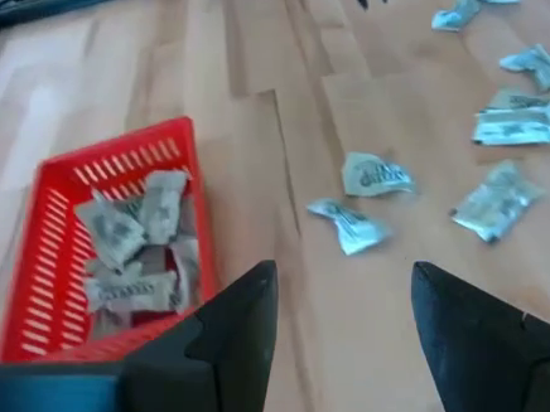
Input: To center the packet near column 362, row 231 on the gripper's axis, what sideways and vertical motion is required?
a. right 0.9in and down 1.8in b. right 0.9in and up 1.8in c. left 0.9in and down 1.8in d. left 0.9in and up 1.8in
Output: a.
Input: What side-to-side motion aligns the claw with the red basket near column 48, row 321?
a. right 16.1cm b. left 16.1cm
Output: b.
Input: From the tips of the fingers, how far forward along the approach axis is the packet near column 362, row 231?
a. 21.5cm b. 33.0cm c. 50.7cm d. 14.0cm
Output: d.
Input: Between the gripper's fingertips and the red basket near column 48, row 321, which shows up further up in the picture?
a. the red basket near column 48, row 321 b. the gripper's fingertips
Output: b.
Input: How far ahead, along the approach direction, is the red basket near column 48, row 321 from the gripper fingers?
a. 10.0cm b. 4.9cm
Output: a.
